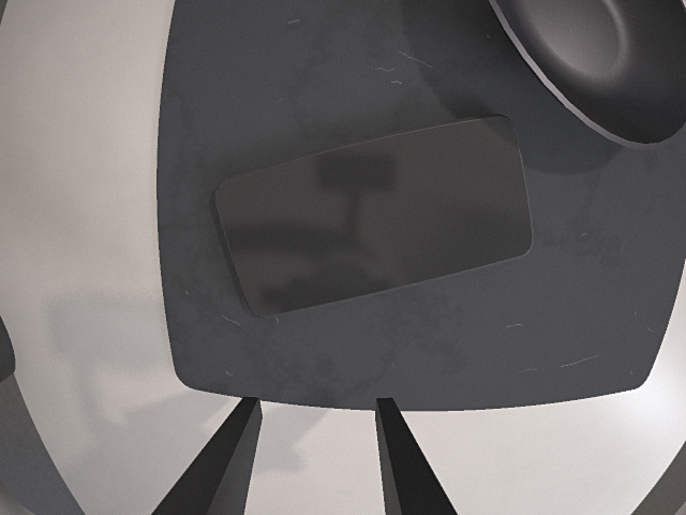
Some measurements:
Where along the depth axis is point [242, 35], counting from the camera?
From the lens, point [242, 35] is about 13.2 centimeters away.
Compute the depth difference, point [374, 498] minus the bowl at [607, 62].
With the bowl at [607, 62] set to zero depth, point [374, 498] sits at 8.0 centimeters.
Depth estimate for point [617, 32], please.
Along the camera's viewing axis, point [617, 32] is 11.4 centimeters out.
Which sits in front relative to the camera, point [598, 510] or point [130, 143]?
Weighing point [598, 510] against point [130, 143] for camera distance, the nearer is point [130, 143].
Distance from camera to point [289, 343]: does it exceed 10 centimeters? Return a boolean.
True
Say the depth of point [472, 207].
From the viewpoint of this photo, point [472, 207] is 14.0 centimeters away.
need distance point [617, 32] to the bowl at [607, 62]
The Euclidean distance from point [617, 32] to the bowl at [607, 62] measures 2.7 centimeters.
